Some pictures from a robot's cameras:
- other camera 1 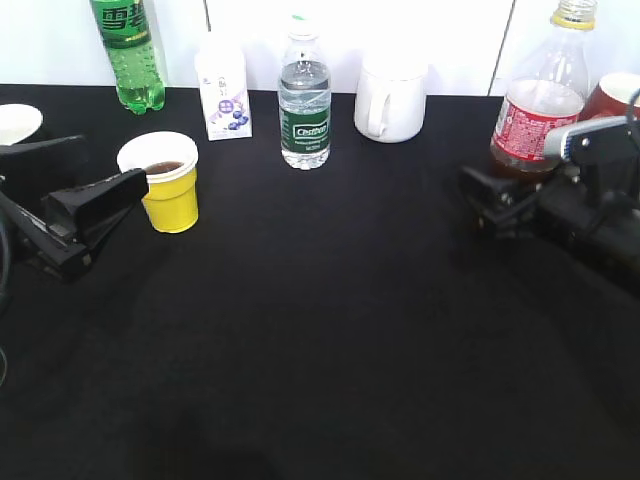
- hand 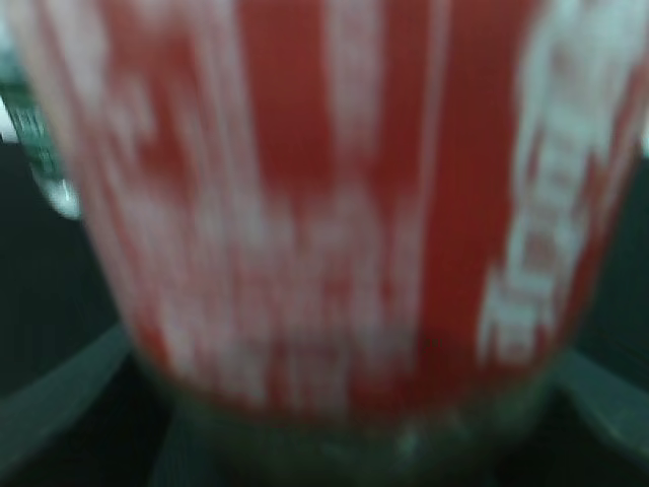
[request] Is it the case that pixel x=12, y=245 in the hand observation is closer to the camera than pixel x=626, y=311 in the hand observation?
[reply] no
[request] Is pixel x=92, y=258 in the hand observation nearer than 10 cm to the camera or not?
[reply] no
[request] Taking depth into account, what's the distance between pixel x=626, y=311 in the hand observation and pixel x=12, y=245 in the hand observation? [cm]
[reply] Taking depth into account, pixel x=626, y=311 in the hand observation and pixel x=12, y=245 in the hand observation are 34.2 cm apart.
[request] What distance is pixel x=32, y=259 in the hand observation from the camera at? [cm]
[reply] The distance between the lens and pixel x=32, y=259 in the hand observation is 29.4 cm.
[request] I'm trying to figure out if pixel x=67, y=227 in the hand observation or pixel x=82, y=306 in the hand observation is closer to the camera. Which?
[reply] Of pixel x=67, y=227 in the hand observation and pixel x=82, y=306 in the hand observation, the camera is closer to pixel x=82, y=306 in the hand observation.
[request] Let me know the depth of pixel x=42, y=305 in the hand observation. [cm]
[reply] Seen from the camera, pixel x=42, y=305 in the hand observation lies at a depth of 26.7 cm.
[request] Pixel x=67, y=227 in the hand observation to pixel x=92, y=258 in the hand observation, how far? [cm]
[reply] A straight line from pixel x=67, y=227 in the hand observation to pixel x=92, y=258 in the hand observation would be 3.9 cm long.
